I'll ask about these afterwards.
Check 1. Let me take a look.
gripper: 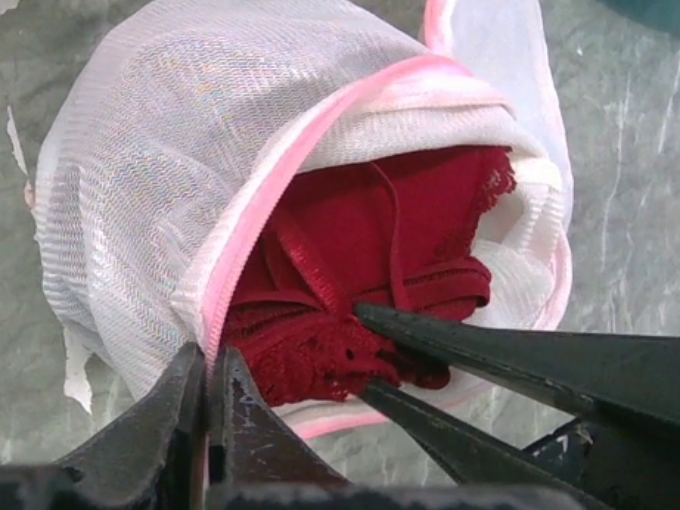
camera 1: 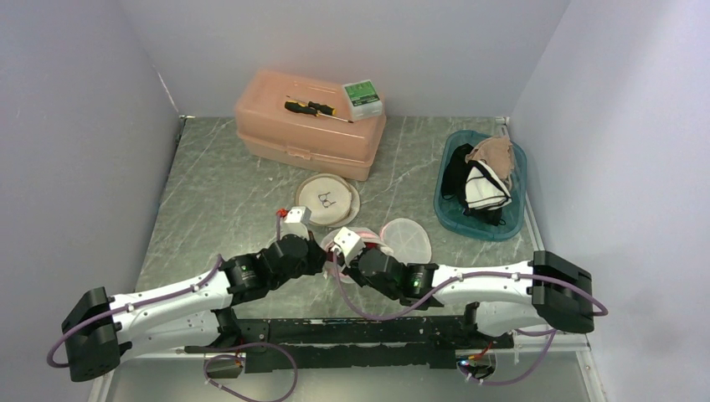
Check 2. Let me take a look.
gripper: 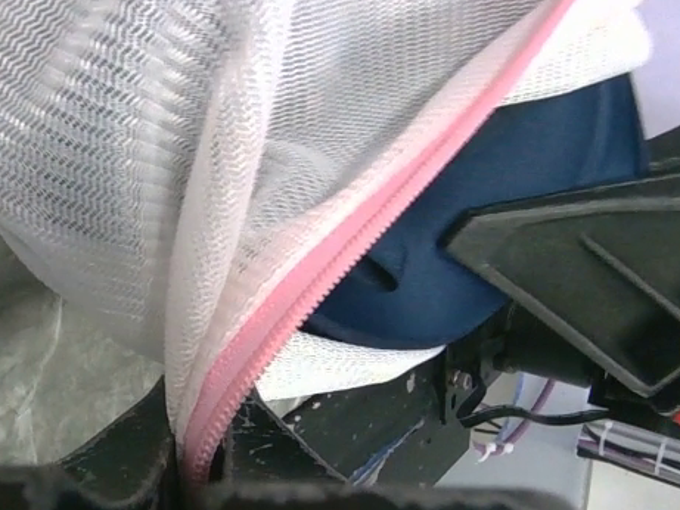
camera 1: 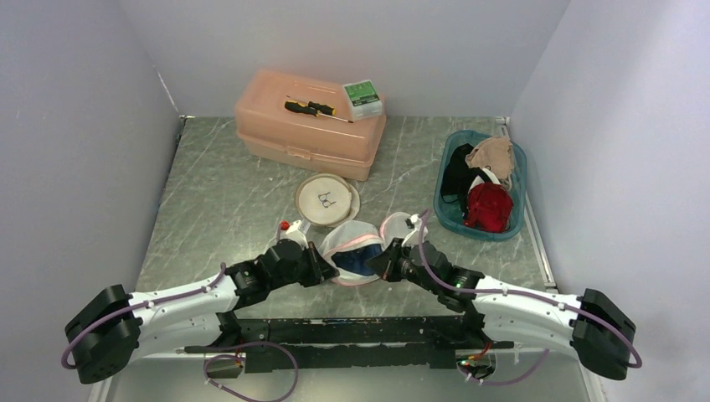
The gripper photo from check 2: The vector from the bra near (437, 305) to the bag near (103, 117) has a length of 11.0 centimeters.
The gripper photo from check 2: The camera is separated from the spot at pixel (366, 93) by 11.9 centimeters.
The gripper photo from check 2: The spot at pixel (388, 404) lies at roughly 36.5 centimeters from the camera.
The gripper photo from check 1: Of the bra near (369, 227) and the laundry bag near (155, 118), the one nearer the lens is the laundry bag.
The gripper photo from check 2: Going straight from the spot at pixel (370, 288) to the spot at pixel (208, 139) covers 7.6 centimeters.
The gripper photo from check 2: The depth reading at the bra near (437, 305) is 17.9 centimeters.
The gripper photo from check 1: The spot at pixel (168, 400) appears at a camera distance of 10.1 centimeters.
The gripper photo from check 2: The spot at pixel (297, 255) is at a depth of 9.7 centimeters.
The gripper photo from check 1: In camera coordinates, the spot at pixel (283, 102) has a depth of 17.2 centimeters.
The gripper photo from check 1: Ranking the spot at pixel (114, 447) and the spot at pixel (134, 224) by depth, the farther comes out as the spot at pixel (134, 224).
